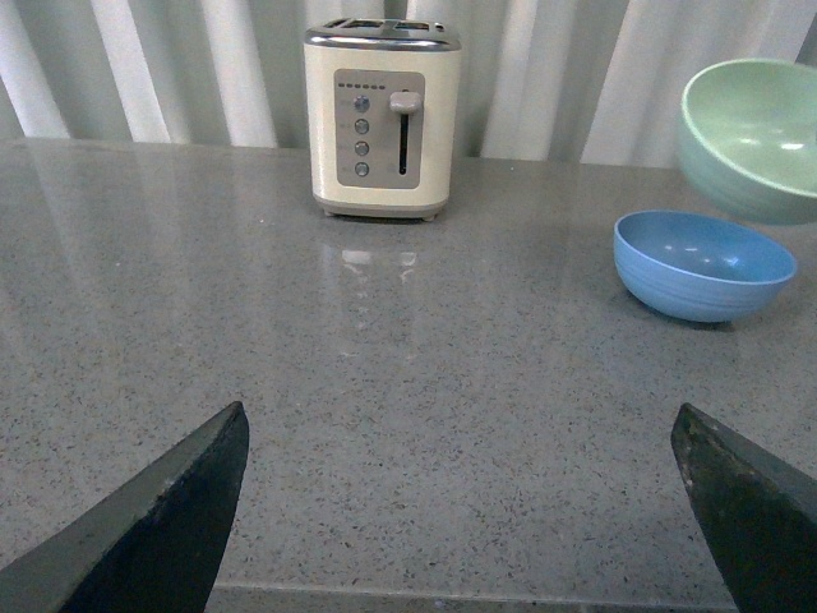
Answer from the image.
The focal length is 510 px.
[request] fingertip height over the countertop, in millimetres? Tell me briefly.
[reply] The fingertips are 144 millimetres off the countertop.
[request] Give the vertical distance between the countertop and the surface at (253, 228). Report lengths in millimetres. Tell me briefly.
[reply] Measured up from the countertop, the surface at (253, 228) is at 0 millimetres.
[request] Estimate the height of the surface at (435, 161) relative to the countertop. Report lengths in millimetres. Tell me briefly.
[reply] Relative to the countertop, the height of the surface at (435, 161) is 76 millimetres.
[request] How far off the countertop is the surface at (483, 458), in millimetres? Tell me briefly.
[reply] Relative to the countertop, the height of the surface at (483, 458) is 0 millimetres.
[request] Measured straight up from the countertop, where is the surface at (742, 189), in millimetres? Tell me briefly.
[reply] Measured up from the countertop, the surface at (742, 189) is at 120 millimetres.
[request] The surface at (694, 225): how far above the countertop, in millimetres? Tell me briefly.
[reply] The surface at (694, 225) is 49 millimetres above the countertop.
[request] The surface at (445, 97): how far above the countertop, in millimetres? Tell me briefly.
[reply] The surface at (445, 97) is 137 millimetres above the countertop.
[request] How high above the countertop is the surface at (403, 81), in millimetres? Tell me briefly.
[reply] Relative to the countertop, the height of the surface at (403, 81) is 151 millimetres.
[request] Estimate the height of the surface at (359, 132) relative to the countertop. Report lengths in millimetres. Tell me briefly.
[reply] The surface at (359, 132) is 103 millimetres above the countertop.
